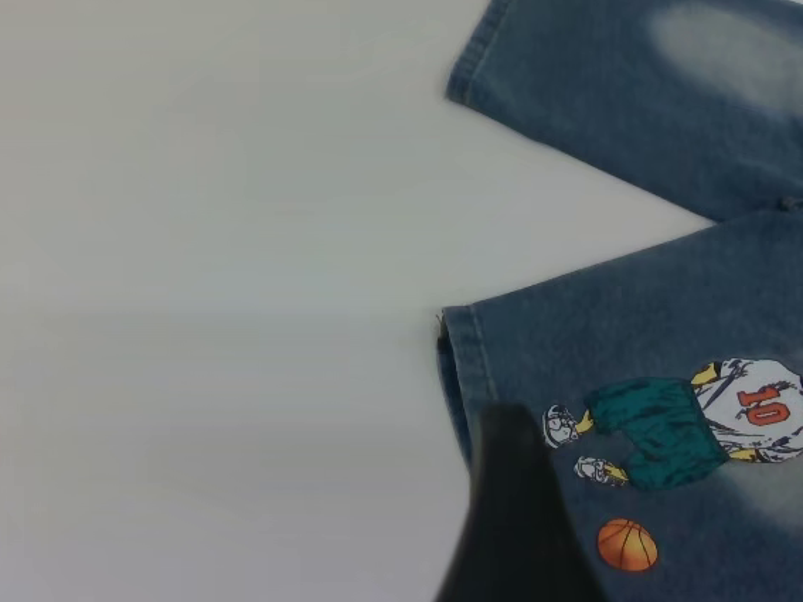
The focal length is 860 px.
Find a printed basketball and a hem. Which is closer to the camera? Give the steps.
Printed basketball: pixel (628, 547), depth ≈ 43.5 cm
Hem: pixel (465, 72), depth ≈ 63.1 cm
Depths: 43.5 < 63.1
Answer: printed basketball
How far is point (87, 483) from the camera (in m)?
0.447
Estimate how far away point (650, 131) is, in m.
0.604
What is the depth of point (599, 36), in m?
0.652
